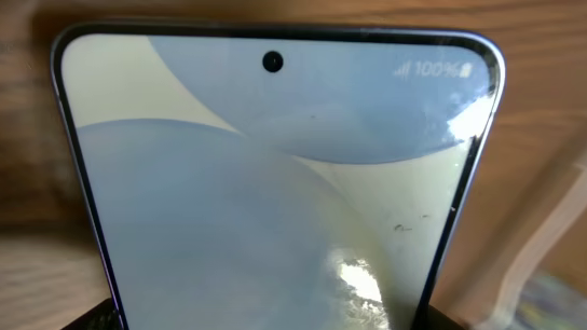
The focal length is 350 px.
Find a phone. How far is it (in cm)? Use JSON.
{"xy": [277, 141], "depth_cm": 6.3}
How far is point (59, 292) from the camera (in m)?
0.10
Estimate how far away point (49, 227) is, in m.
0.09
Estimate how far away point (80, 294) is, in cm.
10.8
